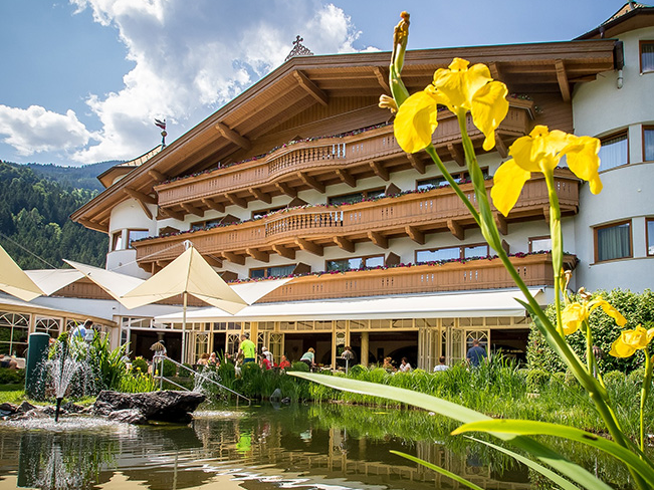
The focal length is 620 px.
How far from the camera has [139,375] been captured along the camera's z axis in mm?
14494

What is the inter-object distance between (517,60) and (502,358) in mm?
10955

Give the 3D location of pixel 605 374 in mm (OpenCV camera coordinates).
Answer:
(5005, 2322, 10944)

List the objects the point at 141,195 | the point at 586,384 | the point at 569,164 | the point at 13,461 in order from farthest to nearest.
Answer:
the point at 141,195 > the point at 13,461 > the point at 569,164 > the point at 586,384

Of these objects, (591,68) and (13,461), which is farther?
(591,68)

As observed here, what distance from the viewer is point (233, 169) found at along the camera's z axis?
2776 cm

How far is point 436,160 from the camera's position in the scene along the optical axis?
1.15 meters

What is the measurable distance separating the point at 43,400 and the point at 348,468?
9157mm

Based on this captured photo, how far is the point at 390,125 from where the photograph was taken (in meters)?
22.8

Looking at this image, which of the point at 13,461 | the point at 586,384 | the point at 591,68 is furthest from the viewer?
the point at 591,68

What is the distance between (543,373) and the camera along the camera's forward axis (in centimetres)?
1172

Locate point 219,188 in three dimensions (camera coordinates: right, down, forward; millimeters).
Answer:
(-4849, -2571, 28157)

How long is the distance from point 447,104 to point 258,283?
78.0 ft

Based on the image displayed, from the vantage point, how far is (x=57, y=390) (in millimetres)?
13085

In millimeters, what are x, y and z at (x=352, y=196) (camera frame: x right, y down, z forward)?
(1030, -1989, 25157)

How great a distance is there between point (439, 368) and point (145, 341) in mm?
22082

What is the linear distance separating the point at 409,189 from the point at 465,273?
479cm

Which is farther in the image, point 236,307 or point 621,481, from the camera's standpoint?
point 236,307

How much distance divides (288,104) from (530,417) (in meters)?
20.4

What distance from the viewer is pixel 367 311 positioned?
19.4 meters

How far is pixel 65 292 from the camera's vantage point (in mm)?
27455

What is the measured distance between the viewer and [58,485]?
5158mm
